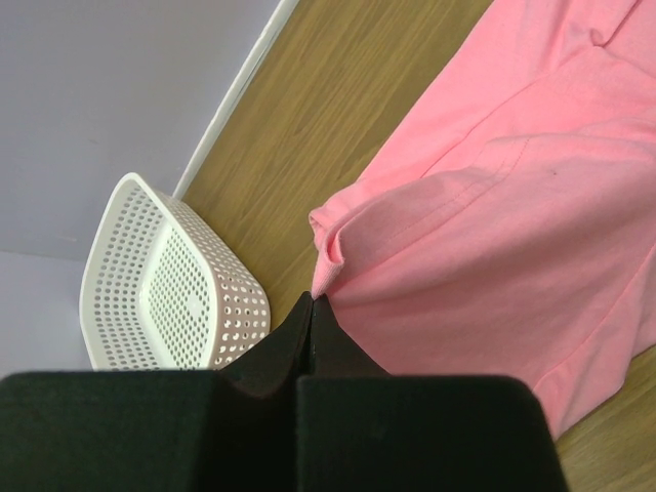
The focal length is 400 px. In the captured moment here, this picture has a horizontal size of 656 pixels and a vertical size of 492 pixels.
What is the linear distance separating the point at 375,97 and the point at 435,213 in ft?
0.76

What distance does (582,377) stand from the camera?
0.721 feet

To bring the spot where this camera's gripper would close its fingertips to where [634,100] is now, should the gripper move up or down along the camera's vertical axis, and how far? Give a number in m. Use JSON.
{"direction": "up", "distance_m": 0.104}

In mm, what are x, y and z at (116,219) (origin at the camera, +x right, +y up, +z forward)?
(-307, 46, 569)

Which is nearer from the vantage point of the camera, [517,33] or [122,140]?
[517,33]

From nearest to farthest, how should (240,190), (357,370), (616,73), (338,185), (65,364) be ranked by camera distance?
(357,370), (616,73), (338,185), (240,190), (65,364)

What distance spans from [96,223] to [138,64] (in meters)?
0.26

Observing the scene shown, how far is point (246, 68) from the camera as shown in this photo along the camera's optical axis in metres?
0.54

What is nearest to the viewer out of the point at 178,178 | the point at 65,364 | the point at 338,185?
the point at 338,185

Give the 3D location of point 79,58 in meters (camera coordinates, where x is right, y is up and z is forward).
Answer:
(-0.295, 0.226, 0.464)

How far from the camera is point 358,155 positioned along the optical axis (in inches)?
14.86

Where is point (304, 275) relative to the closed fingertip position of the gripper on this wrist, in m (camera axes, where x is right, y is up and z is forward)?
(-0.020, -0.007, 0.250)

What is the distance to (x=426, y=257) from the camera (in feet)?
0.55

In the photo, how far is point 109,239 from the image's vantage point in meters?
0.58

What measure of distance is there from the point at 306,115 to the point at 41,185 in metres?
0.39

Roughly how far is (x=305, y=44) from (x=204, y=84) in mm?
171

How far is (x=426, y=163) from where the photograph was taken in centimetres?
31.4

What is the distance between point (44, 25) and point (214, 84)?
194mm

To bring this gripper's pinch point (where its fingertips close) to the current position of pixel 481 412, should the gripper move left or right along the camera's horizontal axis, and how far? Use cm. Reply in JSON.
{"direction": "right", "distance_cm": 1.8}

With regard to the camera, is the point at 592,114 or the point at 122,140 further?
the point at 122,140

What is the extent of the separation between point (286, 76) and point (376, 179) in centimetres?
22.0

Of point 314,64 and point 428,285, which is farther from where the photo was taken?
point 314,64

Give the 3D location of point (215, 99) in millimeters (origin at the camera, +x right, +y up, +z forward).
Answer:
(-164, 217, 569)

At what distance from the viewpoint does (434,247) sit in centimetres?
17.1

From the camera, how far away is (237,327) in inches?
14.51

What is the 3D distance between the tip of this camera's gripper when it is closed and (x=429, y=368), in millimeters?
73

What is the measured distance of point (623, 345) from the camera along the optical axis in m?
0.21
